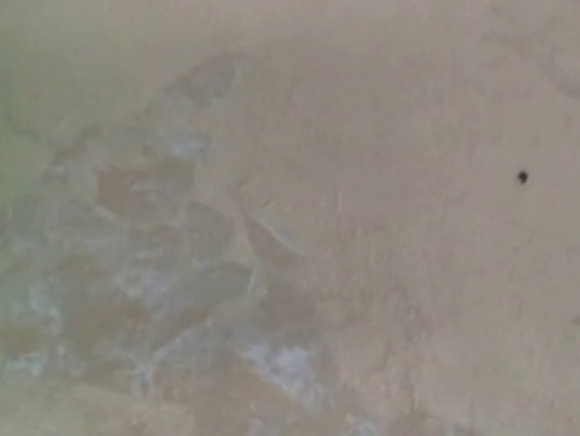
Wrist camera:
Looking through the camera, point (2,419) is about 198 mm away.
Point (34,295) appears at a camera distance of 209 mm.
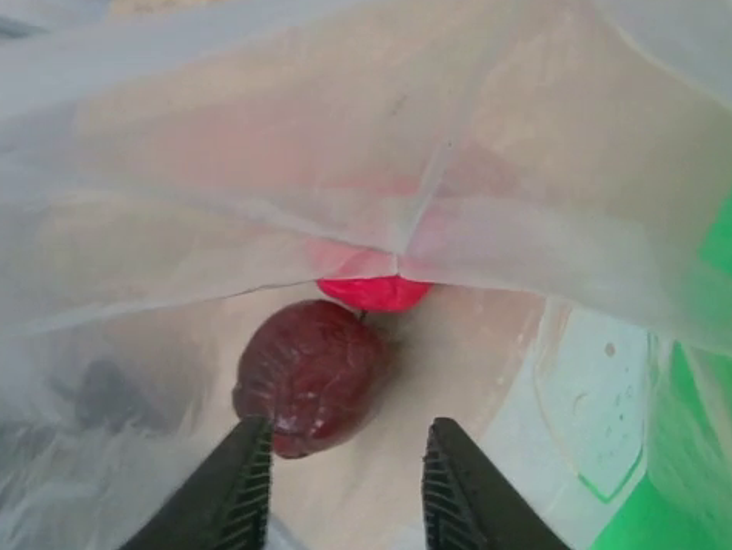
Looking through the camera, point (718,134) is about 251 mm away.
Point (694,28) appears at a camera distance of 259 mm.
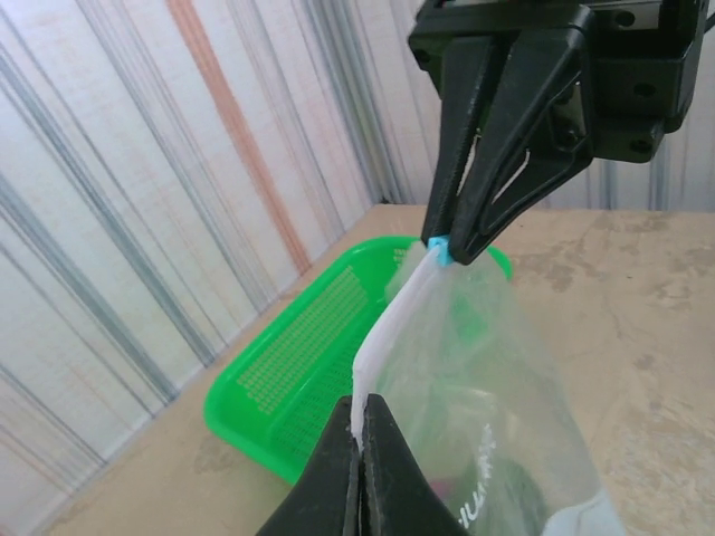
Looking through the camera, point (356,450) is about 75 mm away.
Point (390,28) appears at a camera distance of 818 mm.
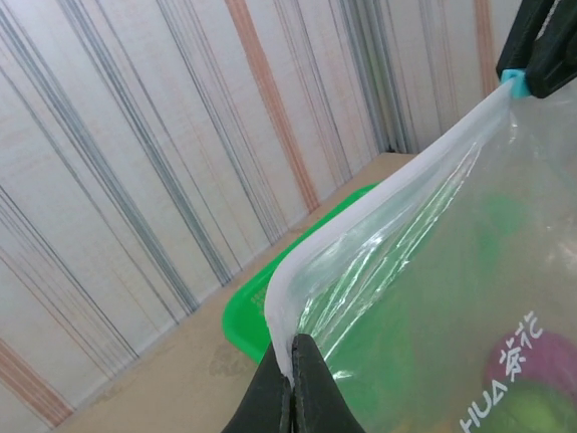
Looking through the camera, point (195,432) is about 500 mm away.
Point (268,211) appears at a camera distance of 822 mm.
